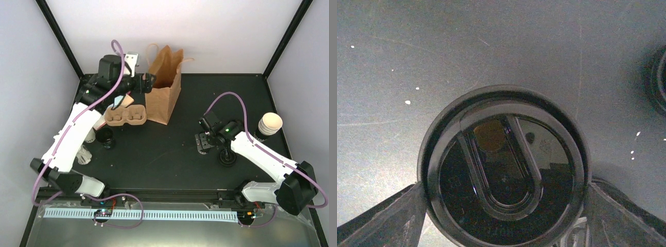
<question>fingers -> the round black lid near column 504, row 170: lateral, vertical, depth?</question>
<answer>left by 0.0 inches, up by 0.5 inches, forward by 0.1 inches</answer>
